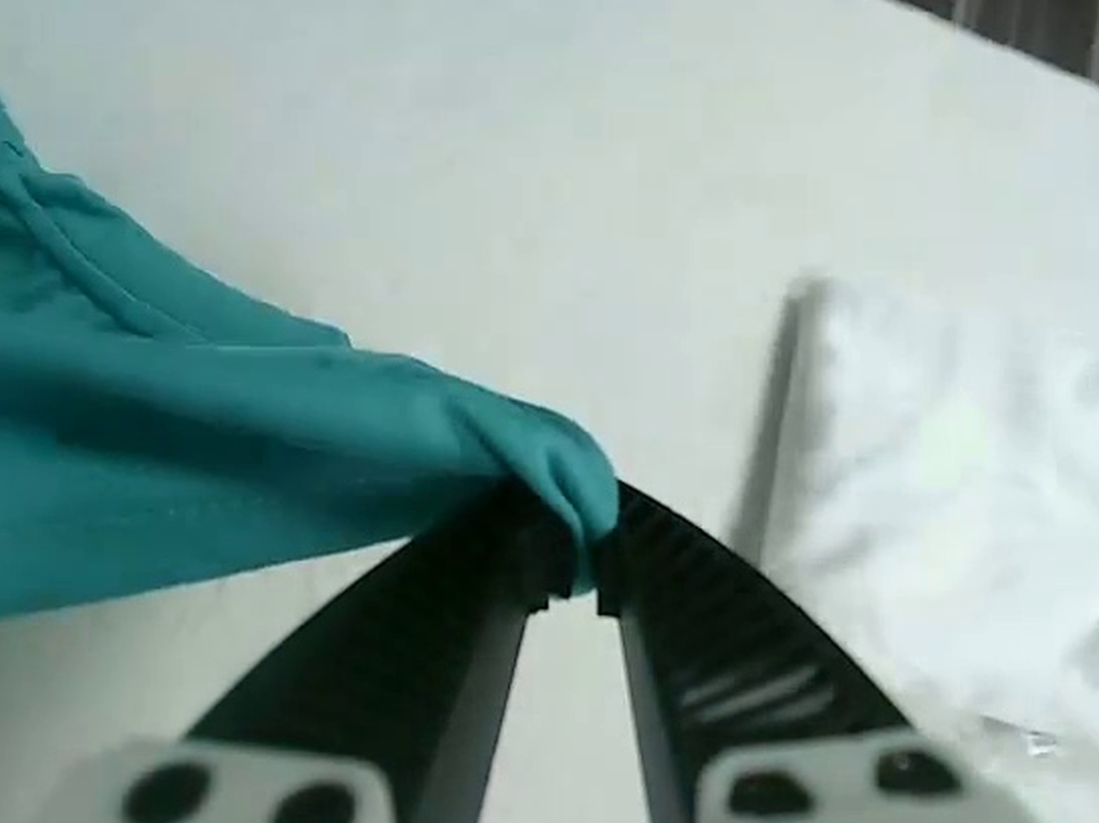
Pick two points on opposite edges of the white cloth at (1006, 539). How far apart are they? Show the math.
True span: about 14.1 cm
Opposite edges: (974, 749), (1037, 340)
Span in the image = sqrt((1037 - 974)^2 + (749 - 340)^2) = 414 px
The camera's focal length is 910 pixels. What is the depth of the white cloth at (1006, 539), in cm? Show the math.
Distance from the camera = focal length * true span / span in the image = 910 * 14.1 / 414 = 31.0 cm
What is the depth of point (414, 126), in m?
0.323
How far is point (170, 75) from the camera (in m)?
0.310
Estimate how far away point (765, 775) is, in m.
0.078
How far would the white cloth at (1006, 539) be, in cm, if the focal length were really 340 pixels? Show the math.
Distance from the camera = focal length * true span / span in the image = 340 * 14.1 / 414 = 11.6 cm
